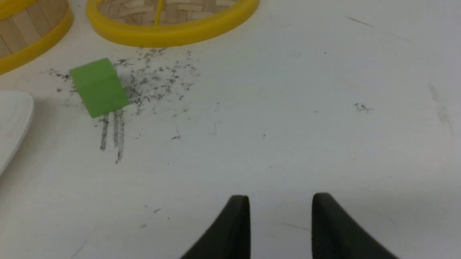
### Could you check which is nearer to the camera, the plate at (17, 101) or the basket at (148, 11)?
plate

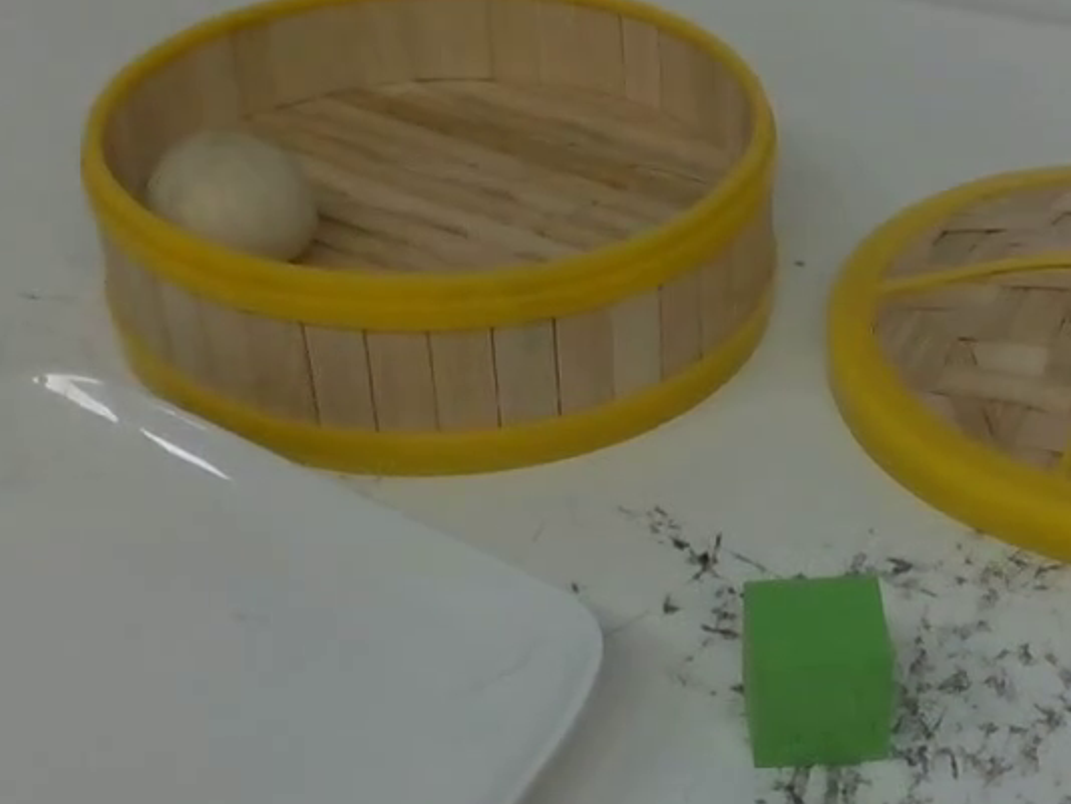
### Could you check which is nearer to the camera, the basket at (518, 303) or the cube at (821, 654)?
cube

